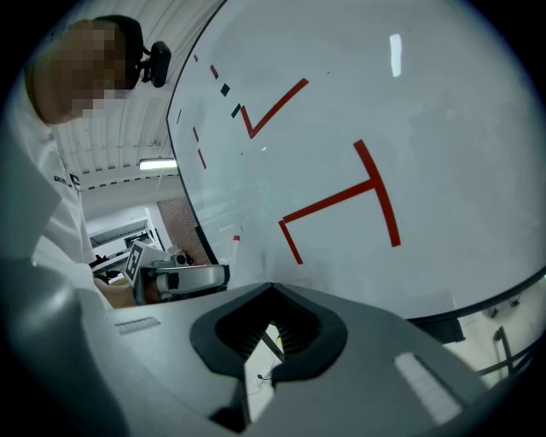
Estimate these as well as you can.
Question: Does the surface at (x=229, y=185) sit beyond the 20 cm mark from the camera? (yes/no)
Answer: yes

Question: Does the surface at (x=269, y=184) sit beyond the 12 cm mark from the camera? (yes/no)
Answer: yes

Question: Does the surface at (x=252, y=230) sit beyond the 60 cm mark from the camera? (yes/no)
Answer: no

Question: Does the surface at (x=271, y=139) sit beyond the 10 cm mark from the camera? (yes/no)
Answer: yes

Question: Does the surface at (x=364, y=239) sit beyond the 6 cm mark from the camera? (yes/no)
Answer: yes

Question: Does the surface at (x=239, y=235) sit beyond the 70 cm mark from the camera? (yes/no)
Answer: no

